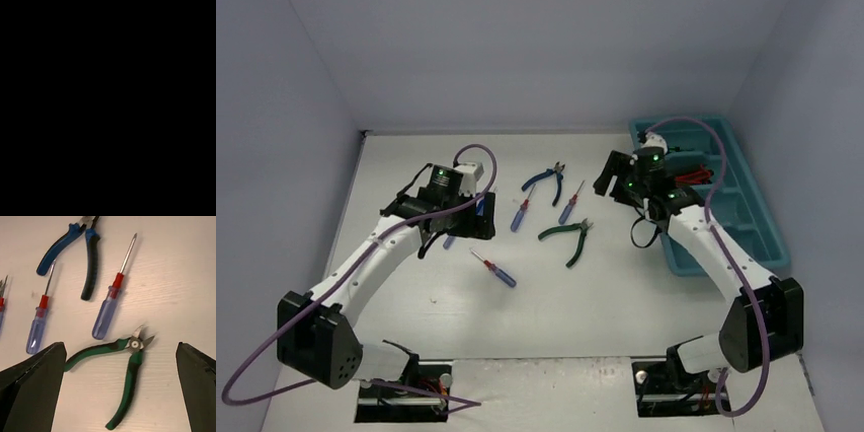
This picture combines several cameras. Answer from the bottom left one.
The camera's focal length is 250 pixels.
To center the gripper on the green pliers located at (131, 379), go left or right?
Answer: Right.
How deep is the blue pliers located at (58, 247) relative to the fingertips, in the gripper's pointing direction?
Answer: Roughly 26.3 cm.
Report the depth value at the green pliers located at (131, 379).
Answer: Roughly 33.6 cm.
